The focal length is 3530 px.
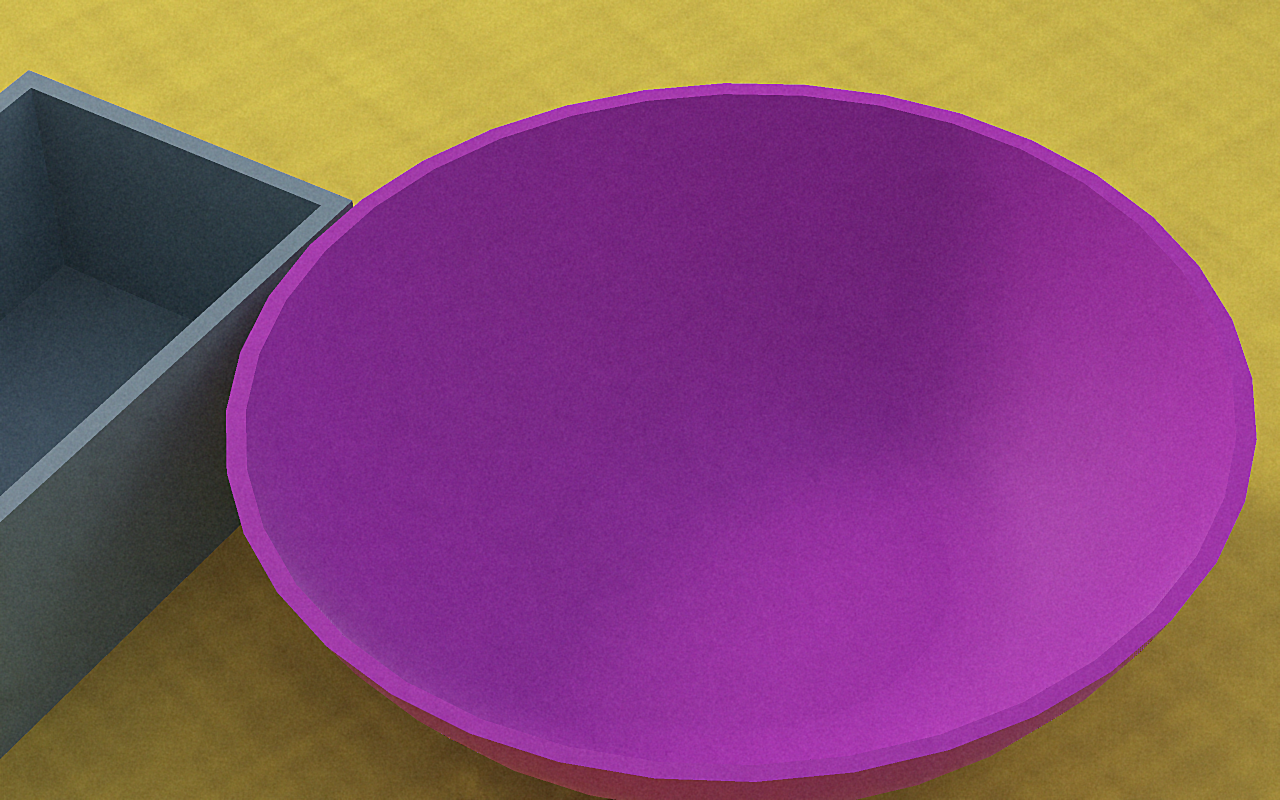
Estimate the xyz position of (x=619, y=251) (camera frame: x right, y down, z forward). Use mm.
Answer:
(-3, -25, 588)

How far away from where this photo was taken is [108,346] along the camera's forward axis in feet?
1.98

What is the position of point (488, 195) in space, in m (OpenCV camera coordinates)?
(-0.025, -0.034, 0.579)

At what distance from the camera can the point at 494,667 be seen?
1.775ft

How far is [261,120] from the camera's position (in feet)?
2.15

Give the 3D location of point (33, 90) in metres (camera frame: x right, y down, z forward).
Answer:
(-0.102, -0.052, 0.594)

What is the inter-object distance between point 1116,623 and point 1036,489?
0.05 meters

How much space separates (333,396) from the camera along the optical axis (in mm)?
555

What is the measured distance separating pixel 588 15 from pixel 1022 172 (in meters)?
0.13

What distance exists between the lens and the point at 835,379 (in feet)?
1.92

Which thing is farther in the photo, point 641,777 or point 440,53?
point 440,53

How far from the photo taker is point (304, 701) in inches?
21.47

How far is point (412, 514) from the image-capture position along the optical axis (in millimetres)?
557

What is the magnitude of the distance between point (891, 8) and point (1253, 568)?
6.30 inches

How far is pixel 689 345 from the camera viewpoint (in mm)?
588

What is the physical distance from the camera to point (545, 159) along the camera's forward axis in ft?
1.91

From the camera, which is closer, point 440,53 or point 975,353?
point 975,353

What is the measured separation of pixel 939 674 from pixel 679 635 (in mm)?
41

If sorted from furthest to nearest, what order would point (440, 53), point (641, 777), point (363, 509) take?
point (440, 53) → point (363, 509) → point (641, 777)

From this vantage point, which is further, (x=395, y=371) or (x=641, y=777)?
(x=395, y=371)

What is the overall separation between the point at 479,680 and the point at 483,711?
0.01m

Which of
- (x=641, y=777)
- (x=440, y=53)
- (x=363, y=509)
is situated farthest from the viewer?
(x=440, y=53)

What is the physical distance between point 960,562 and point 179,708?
124 mm
